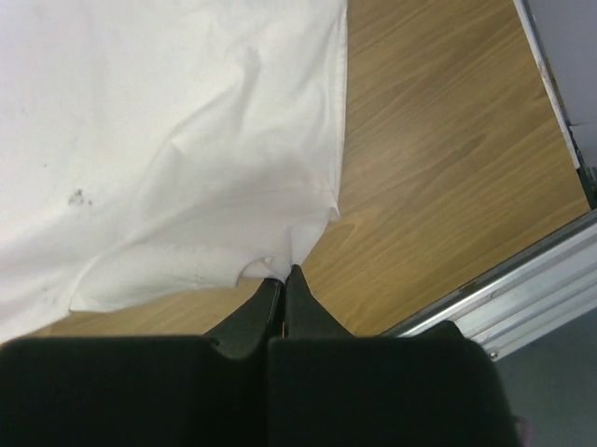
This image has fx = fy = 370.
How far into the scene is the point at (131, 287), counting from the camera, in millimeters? About 324 mm.
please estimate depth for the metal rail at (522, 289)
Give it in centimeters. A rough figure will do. The camera is 36 cm from the metal rail at (522, 289).
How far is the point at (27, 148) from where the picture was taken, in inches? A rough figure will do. Roughly 11 in from the viewpoint.
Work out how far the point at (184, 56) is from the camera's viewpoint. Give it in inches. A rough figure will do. It's about 11 in away.
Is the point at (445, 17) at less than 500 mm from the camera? Yes.
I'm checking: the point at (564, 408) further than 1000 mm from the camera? No.
